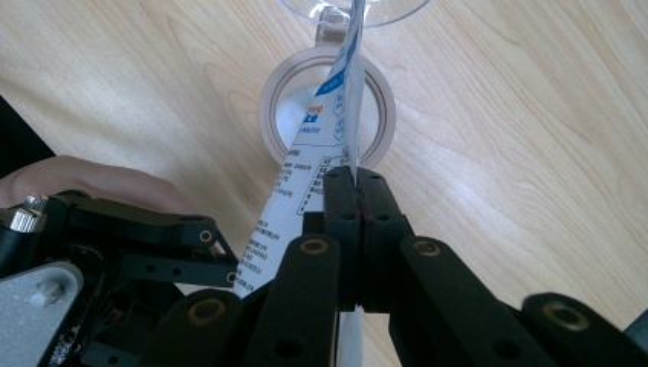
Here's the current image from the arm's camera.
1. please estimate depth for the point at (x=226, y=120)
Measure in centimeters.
27.4 centimeters
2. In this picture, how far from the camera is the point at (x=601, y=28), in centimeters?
30.1 centimeters
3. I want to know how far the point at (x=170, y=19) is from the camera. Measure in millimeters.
267 millimeters
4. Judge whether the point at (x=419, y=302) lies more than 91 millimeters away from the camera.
No
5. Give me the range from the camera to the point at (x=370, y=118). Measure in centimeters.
19.5 centimeters
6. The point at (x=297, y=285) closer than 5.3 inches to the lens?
Yes
